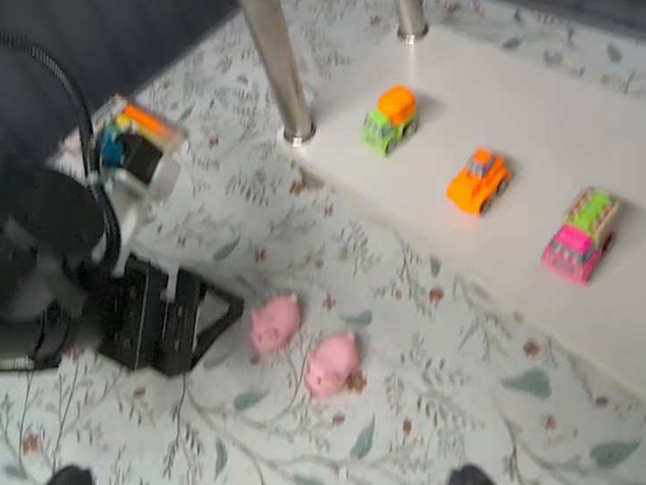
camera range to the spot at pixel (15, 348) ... 34.7 cm.
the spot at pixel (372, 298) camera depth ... 50.9 cm.
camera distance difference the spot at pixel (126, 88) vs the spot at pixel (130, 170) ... 40.7 cm.
